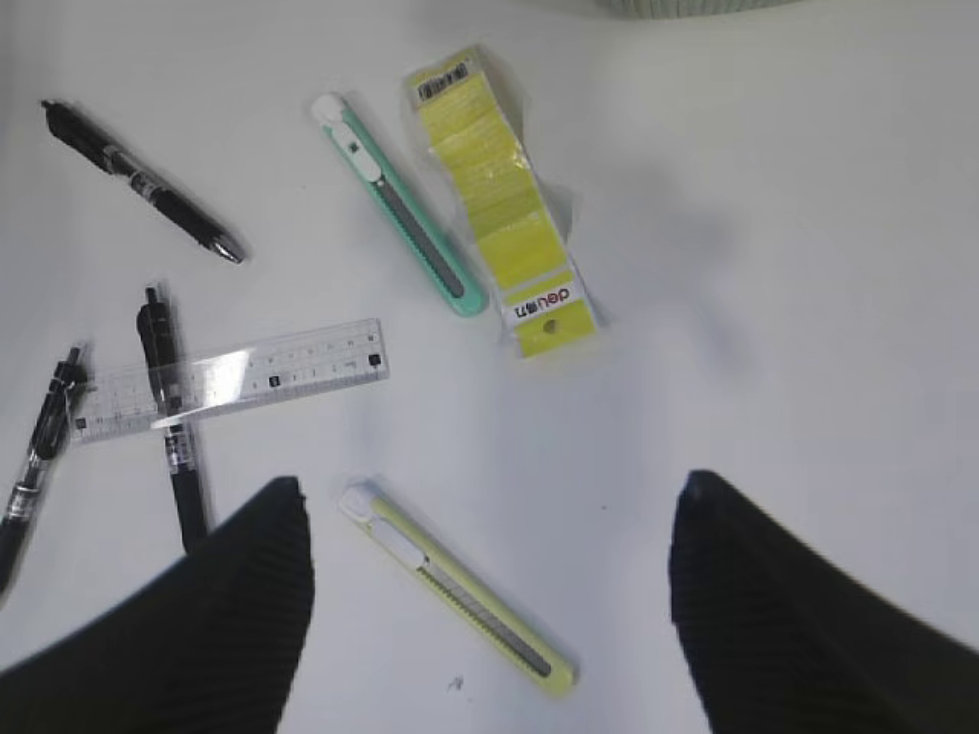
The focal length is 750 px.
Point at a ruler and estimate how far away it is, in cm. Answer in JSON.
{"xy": [228, 376], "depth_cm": 36.8}
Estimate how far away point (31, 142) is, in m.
0.408
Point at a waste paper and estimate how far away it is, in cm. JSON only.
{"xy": [497, 207], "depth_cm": 33.9}
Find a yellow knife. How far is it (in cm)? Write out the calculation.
Location: (459, 587)
Edge pixels: (346, 486), (572, 688)
Size in the image = sqrt((572 - 346)^2 + (688 - 486)^2) = 303 px
True size: about 13.1 cm
Distance from the camera = focal length * true size / size in the image = 750 * 13.1 / 303 = 32.4 cm
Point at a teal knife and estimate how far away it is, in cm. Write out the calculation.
Location: (395, 207)
Edge pixels: (322, 94), (477, 312)
Size in the image = sqrt((477 - 322)^2 + (312 - 94)^2) = 267 px
True size: about 12.9 cm
Distance from the camera = focal length * true size / size in the image = 750 * 12.9 / 267 = 36.2 cm
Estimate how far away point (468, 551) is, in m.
0.339
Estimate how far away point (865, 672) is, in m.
0.067
